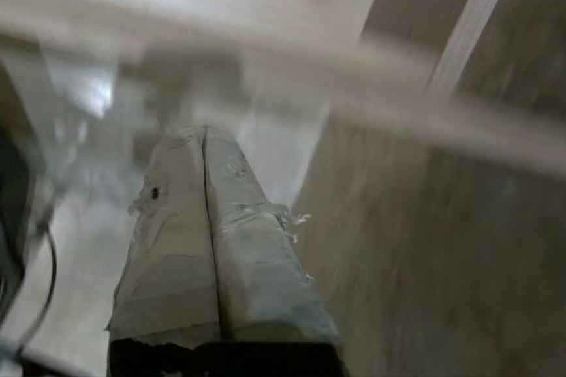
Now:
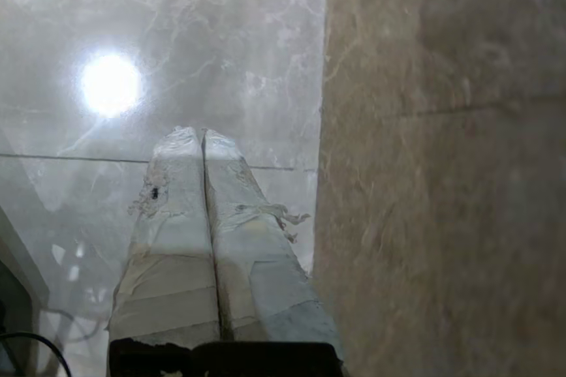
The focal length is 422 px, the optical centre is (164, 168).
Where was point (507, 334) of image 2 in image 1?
[428, 321]
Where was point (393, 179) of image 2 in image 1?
[390, 152]
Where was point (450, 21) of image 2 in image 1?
[512, 11]
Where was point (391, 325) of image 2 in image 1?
[339, 278]
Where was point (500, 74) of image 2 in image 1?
[531, 90]
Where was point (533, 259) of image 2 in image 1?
[476, 272]
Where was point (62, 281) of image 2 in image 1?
[57, 162]
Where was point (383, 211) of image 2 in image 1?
[370, 179]
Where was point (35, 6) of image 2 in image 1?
out of view
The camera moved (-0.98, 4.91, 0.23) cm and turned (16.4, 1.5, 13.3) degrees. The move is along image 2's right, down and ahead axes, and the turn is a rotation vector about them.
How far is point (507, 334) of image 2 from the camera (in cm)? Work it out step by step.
Same point in image 1: (428, 321)
Lens distortion: small
With the camera's turn undone = (428, 321) rotated by (-16.4, -1.5, -13.3) degrees = (494, 395)
Disparity in y = 395 - 334 = 61 px
Pixels from centre = 395 - 168 = 227 px
Depth = (focal length · move down - pixels from centre · move ahead) / disparity = (422 · 4.91 - 227 · 0.23) / 61 = (2072.02 - 52.21) / 61 = 2019.81 / 61 = 33.1 cm
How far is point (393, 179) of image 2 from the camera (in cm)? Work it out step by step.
Same point in image 1: (390, 152)
Lens distortion: small
With the camera's turn undone = (390, 152) rotated by (-16.4, -1.5, -13.3) degrees = (383, 222)
Disparity in y = 222 - 179 = 43 px
Pixels from centre = 222 - 168 = 54 px
Depth = (focal length · move down - pixels from centre · move ahead) / disparity = (422 · 4.91 - 54 · 0.23) / 43 = (2072.02 - 12.42) / 43 = 2059.6 / 43 = 47.9 cm
